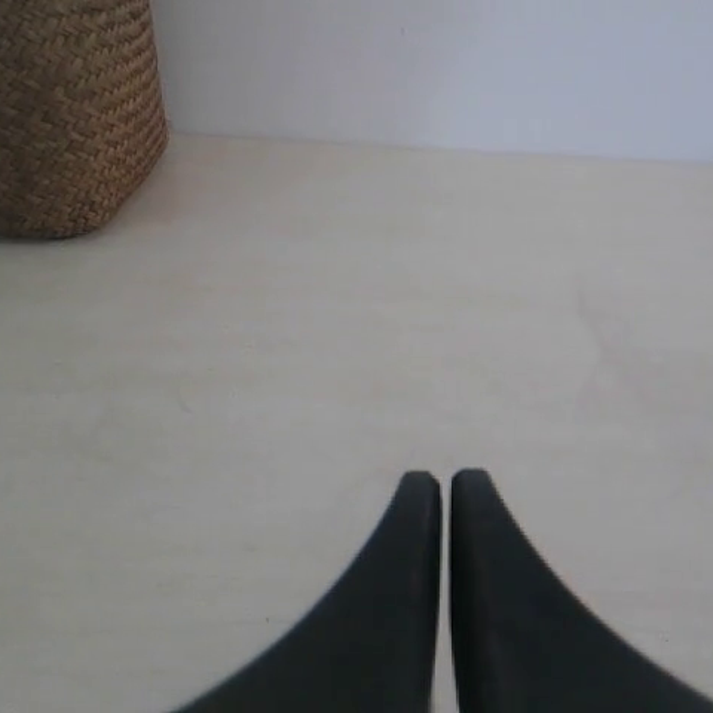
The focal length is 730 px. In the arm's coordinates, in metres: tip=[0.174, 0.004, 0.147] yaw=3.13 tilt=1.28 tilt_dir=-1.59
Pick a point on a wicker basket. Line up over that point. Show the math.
Wicker basket: at (64, 121)
Going straight down, the gripper lands: below the picture
Offset right in the picture ≈ -0.230 m
Offset up in the picture ≈ 0.357 m
Picture right, in the arm's axes = (cos(yaw), sin(yaw)) = (cos(3.13), sin(3.13)) = (-1.000, 0.012)
Picture up, in the arm's axes = (-sin(yaw), cos(yaw)) = (-0.012, -1.000)
Move = offset right · picture right + offset up · picture up = -0.230 · (-1.000, 0.012) + 0.357 · (-0.012, -1.000) = (0.226, -0.360) m
Goal = tip + move = (0.174, 0.004) + (0.226, -0.360) = (0.400, -0.356) m
Distance to move = √(0.226² + (-0.360)²) = 0.425 m
Lined up before the move (within 0.02 m)? 0.425 ≥ 0.02, so no
